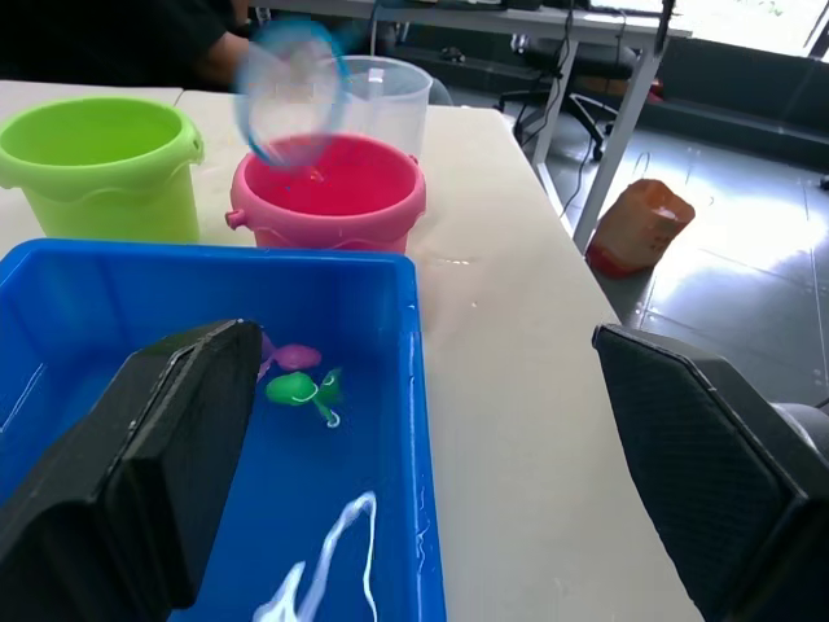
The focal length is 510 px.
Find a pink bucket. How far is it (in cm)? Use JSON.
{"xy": [358, 174], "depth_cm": 31.7}
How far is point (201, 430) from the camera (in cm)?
6.7
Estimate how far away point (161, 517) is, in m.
0.058
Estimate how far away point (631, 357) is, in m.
0.083
